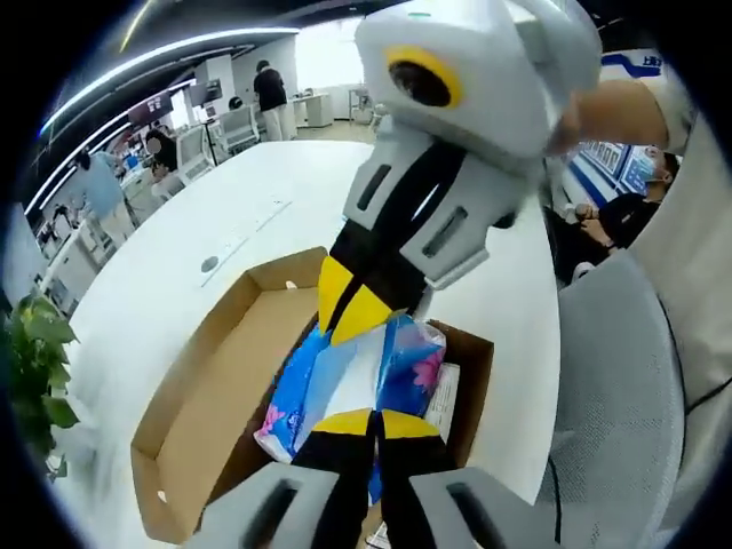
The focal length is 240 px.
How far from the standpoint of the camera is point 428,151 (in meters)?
0.095

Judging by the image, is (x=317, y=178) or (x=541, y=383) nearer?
(x=541, y=383)

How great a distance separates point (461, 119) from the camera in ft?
0.208

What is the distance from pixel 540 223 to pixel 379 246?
1.828 ft

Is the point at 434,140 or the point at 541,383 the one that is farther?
the point at 541,383

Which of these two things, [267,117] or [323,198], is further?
[267,117]

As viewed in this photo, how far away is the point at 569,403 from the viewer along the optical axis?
23.2 centimetres

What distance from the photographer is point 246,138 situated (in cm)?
216.6

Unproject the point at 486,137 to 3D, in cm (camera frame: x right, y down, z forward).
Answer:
(3.8, -5.6, 6.4)

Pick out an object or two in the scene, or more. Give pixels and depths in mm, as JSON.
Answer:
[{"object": "open shoe box", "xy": [217, 412], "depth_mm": 165}, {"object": "printed leaflet", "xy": [440, 395], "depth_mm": 185}, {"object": "white worktop", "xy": [195, 257], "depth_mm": 382}]

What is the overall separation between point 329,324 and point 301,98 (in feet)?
14.710

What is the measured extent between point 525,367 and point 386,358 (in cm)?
23.3

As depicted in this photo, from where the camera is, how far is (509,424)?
21.8 cm

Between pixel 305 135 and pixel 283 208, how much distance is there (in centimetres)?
372.5

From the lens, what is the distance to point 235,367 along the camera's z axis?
0.672 ft

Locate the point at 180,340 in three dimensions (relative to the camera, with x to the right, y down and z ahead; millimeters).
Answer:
(-302, 65, 274)

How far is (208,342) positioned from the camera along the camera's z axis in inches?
9.66

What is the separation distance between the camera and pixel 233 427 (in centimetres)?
14.3
